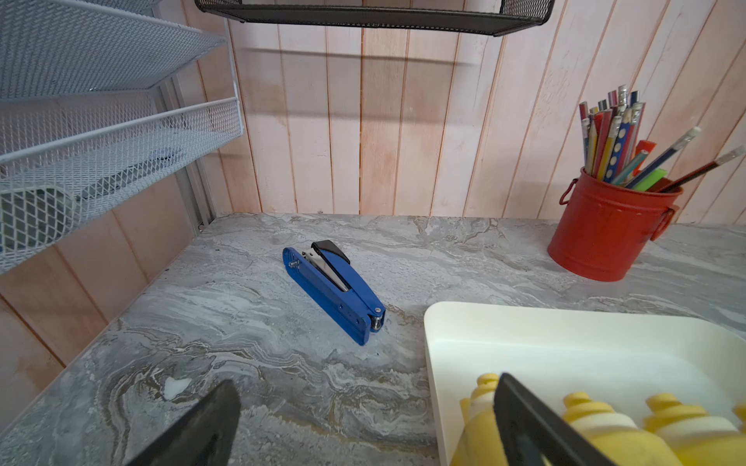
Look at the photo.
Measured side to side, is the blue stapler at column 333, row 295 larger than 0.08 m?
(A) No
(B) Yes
A
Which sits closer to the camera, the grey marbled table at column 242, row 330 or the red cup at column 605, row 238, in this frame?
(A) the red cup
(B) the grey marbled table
B
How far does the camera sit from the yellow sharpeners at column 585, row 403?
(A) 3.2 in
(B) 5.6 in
B
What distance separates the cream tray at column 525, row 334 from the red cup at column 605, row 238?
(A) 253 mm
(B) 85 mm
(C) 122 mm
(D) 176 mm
D
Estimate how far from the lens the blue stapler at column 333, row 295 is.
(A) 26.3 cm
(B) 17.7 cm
A
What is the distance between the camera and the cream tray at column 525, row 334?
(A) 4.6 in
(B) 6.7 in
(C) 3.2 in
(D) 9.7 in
D
